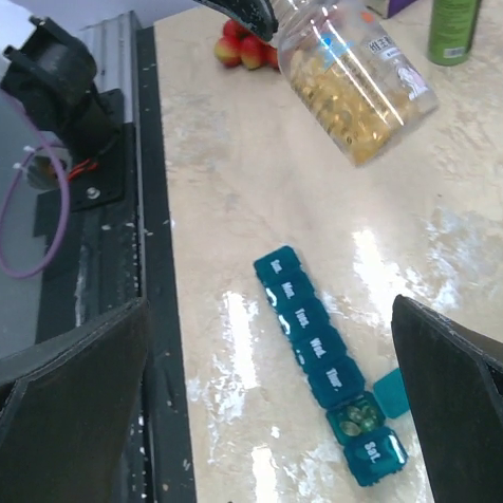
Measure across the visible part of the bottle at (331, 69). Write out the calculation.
Actual size: about 4.9 cm
Endpoints: (298, 95), (384, 29)
Apparent size = sqrt((384 - 298)^2 + (95 - 29)^2) = 108 px
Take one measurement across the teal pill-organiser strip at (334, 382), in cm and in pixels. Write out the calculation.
Actual size: about 19.9 cm
Endpoints: (264, 256), (385, 475)
Apparent size = sqrt((385 - 264)^2 + (475 - 256)^2) = 250 px
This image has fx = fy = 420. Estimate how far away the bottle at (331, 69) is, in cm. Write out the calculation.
Distance from the camera = focal length * actual size / apparent size = 420 * 4.9 / 108 = 19.1 cm
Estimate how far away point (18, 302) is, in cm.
44.2
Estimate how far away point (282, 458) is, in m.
0.322
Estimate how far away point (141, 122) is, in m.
0.553
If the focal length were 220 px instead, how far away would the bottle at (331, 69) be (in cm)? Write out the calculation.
Distance from the camera = focal length * actual size / apparent size = 220 * 4.9 / 108 = 10.0 cm
